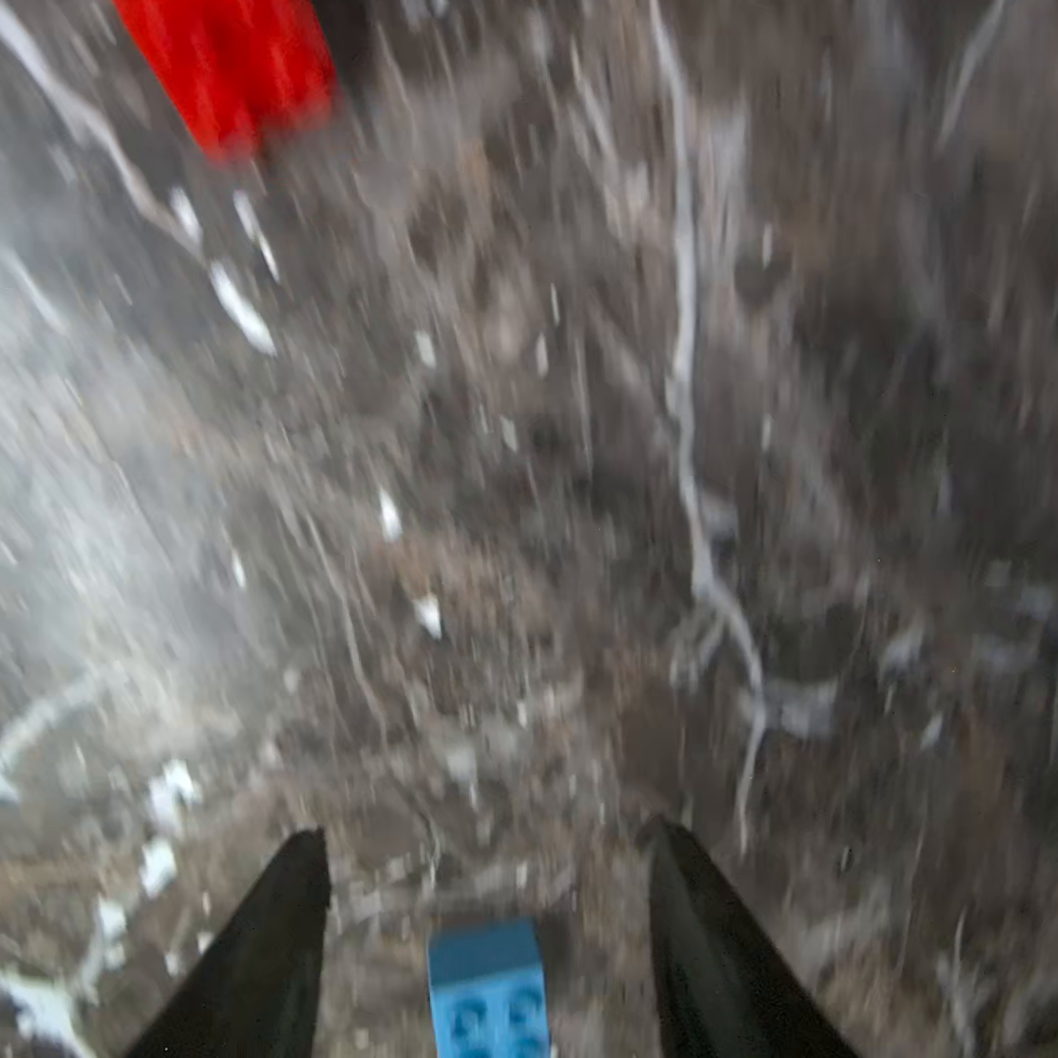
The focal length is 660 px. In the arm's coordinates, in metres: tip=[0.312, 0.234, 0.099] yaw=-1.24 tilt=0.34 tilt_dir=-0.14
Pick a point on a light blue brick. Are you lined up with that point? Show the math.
Light blue brick: at (482, 966)
Where the gripper would land: (429, 627)
Gap right in the image ~ 0.014 m
Gap up in the image ~ -0.092 m
Image right, in the arm's axes = (cos(yaw), sin(yaw)) = (cos(-1.24), sin(-1.24)) = (0.325, -0.946)
Image up, in the arm's axes = (-sin(yaw), cos(yaw)) = (0.946, 0.325)
Move = gap right * image right + gap up * image up = 0.014 * (0.325, -0.946) + (-0.092) * (0.946, 0.325) = (-0.082, -0.043) m
Goal = tip + move = (0.312, 0.234) + (-0.082, -0.043) = (0.230, 0.191) m
Length of the move = sqrt((-0.082)**2 + (-0.043)**2) = 0.093 m
Lined up (within 0.02 m)? 0.093 >= 0.02, so no
